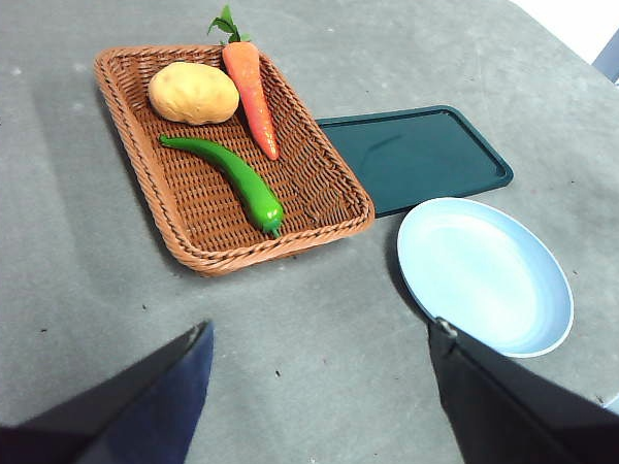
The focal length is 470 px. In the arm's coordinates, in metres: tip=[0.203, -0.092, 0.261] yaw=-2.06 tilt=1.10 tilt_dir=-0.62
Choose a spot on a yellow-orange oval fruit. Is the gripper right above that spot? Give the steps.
Yellow-orange oval fruit: at (193, 93)
Going straight down, the gripper lands: below the picture
Error right in the picture ~ -0.090 m
Error up in the picture ~ 0.370 m
Picture right, in the arm's axes = (cos(yaw), sin(yaw)) = (cos(-2.06), sin(-2.06)) = (-0.470, -0.883)
Picture up, in the arm's axes = (-sin(yaw), cos(yaw)) = (0.883, -0.470)
Move = error right * picture right + error up * picture up = -0.090 * (-0.470, -0.883) + 0.370 * (0.883, -0.470) = (0.369, -0.094) m
New position = tip + move = (0.203, -0.092) + (0.369, -0.094) = (0.572, -0.186) m
Distance to move = sqrt(0.369**2 + (-0.094)**2) = 0.381 m
Lined up (within 0.02 m)? 0.381 >= 0.02, so no
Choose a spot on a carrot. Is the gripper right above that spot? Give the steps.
Carrot: at (251, 85)
Going straight down, the gripper lands: below the picture
Error right in the picture ~ -0.036 m
Error up in the picture ~ 0.408 m
Picture right, in the arm's axes = (cos(yaw), sin(yaw)) = (cos(-2.06), sin(-2.06)) = (-0.470, -0.883)
Picture up, in the arm's axes = (-sin(yaw), cos(yaw)) = (0.883, -0.470)
Move = error right * picture right + error up * picture up = -0.036 * (-0.470, -0.883) + 0.408 * (0.883, -0.470) = (0.377, -0.160) m
New position = tip + move = (0.203, -0.092) + (0.377, -0.160) = (0.580, -0.252) m
Distance to move = sqrt(0.377**2 + (-0.160)**2) = 0.410 m
Lined up (within 0.02 m)? 0.410 >= 0.02, so no
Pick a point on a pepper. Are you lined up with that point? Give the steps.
Pepper: at (256, 195)
Going straight down, the gripper lands: below the picture
Error right in the picture ~ -0.014 m
Error up in the picture ~ 0.264 m
Picture right, in the arm's axes = (cos(yaw), sin(yaw)) = (cos(-2.06), sin(-2.06)) = (-0.470, -0.883)
Picture up, in the arm's axes = (-sin(yaw), cos(yaw)) = (0.883, -0.470)
Move = error right * picture right + error up * picture up = -0.014 * (-0.470, -0.883) + 0.264 * (0.883, -0.470) = (0.240, -0.112) m
New position = tip + move = (0.203, -0.092) + (0.240, -0.112) = (0.443, -0.204) m
Distance to move = sqrt(0.240**2 + (-0.112)**2) = 0.265 m
Lined up (within 0.02 m)? 0.265 >= 0.02, so no
